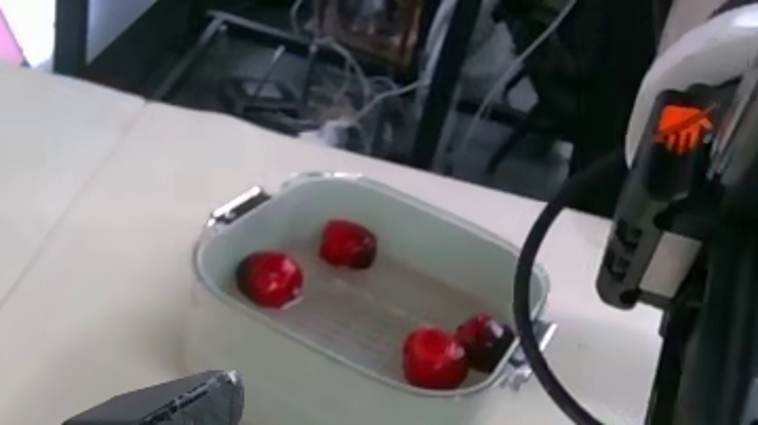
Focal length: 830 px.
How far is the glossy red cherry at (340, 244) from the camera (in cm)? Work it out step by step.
Actual size ≈ 3.0 cm
Endpoints: (321, 244), (375, 244)
Apparent size = 375 - 321 = 54 px
Depth = focal length * actual size / apparent size = 830 * 3.0 / 54 = 46.1 cm
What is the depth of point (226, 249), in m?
0.38
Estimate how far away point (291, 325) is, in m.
0.42
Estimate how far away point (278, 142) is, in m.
0.63
